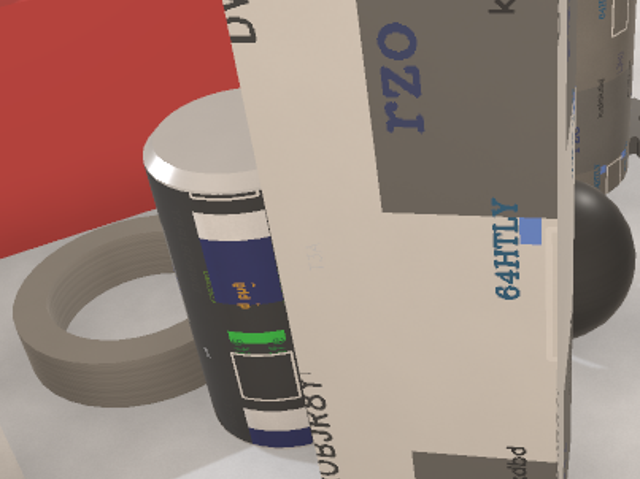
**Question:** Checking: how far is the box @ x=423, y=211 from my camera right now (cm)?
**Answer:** 24.0 centimetres

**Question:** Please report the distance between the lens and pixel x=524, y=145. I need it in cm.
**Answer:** 22.2 centimetres

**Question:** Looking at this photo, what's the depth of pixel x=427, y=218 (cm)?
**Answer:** 24.1 centimetres

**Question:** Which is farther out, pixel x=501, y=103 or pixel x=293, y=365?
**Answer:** Pixel x=293, y=365

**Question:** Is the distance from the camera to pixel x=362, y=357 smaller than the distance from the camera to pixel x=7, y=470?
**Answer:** Yes

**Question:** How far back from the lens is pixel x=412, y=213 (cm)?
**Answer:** 24.1 centimetres

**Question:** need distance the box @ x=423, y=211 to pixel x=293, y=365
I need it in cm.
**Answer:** 13.3 centimetres

